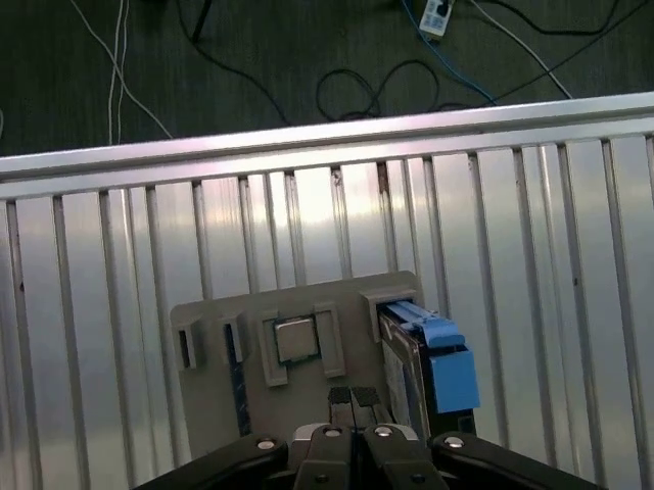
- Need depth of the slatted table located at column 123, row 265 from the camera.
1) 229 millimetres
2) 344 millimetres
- 2
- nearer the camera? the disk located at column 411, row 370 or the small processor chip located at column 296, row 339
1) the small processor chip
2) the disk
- 2
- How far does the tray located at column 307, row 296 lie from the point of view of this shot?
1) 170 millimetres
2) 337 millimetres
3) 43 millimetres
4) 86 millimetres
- 2
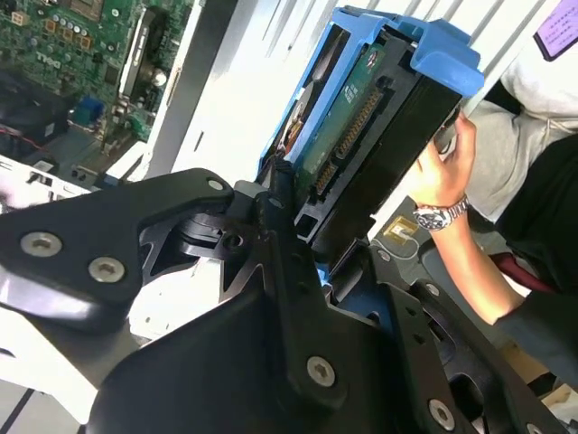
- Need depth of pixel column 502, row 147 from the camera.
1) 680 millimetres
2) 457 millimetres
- 1
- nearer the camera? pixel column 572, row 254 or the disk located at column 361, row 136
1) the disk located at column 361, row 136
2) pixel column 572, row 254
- 1
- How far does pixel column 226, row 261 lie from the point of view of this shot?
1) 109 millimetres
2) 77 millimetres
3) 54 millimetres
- 1
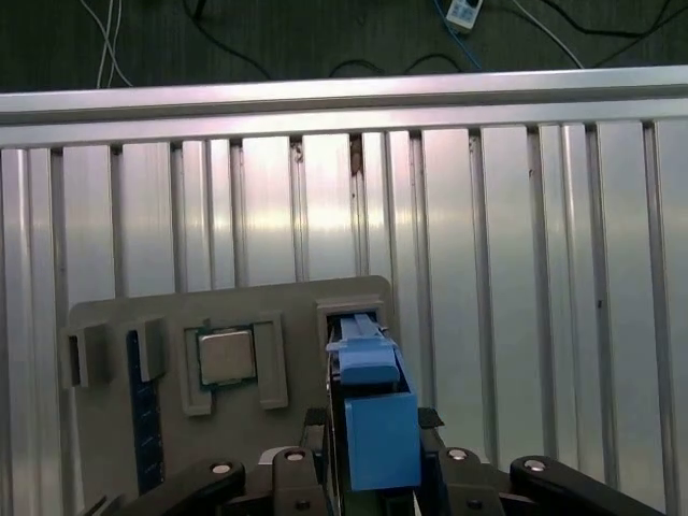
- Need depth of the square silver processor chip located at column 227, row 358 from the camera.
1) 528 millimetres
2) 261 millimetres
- 2
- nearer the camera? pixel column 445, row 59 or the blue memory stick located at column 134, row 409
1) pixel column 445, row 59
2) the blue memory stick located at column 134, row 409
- 2
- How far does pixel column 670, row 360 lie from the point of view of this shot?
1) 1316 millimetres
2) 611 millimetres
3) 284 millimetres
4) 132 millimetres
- 3
